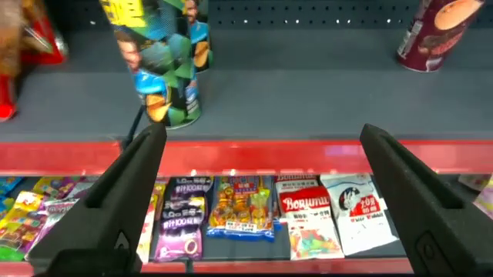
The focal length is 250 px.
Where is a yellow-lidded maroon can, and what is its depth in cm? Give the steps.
Location: (444, 16)
Edges: (416, 15), (457, 42)
Apparent size = sqrt((457 - 416)**2 + (42 - 15)**2) = 49 px
Physical size ~ 6.7 cm
Depth = focal length * physical size / apparent size = 250 * 6.7 / 49 = 34.2 cm
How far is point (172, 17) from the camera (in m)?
0.218
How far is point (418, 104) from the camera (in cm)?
32.7
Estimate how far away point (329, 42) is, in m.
0.446
